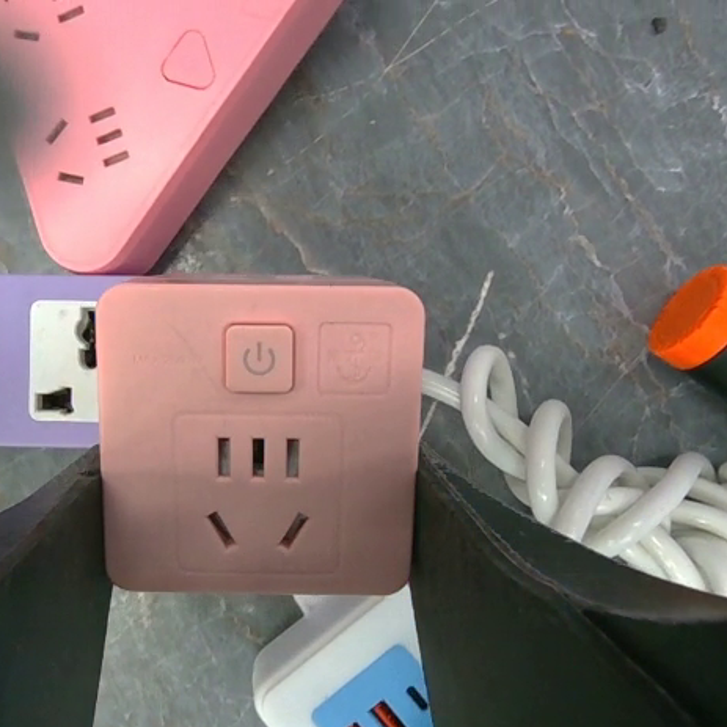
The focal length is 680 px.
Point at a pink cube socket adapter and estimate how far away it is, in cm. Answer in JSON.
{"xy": [259, 368], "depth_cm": 12.6}
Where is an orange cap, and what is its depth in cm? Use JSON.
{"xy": [704, 317], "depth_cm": 19.4}
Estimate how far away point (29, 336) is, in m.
0.19
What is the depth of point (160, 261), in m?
0.21
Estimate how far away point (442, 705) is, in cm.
11.2
